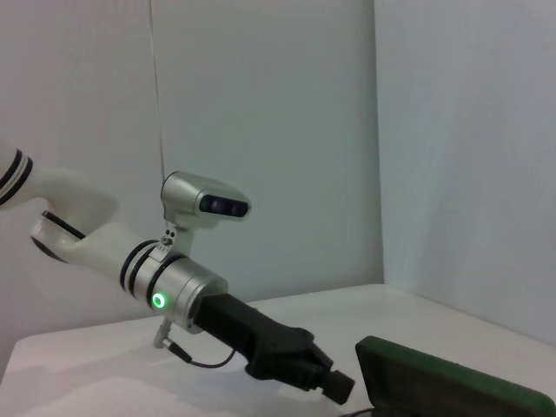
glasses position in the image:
Not in the image.
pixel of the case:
column 434, row 379
